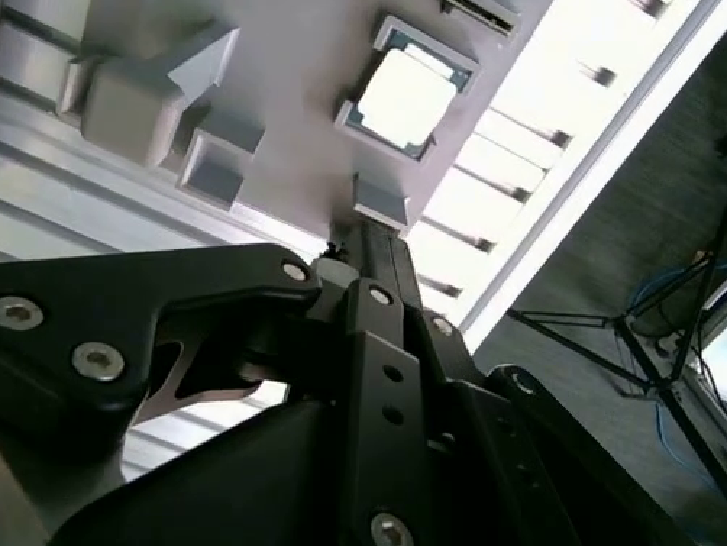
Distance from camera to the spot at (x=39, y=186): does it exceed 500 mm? no
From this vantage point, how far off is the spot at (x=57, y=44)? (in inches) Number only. 12.5
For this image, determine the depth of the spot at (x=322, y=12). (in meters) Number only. 0.305
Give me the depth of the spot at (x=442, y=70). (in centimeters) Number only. 30.8
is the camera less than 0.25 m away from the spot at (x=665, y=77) no
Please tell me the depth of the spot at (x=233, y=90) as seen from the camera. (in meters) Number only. 0.324
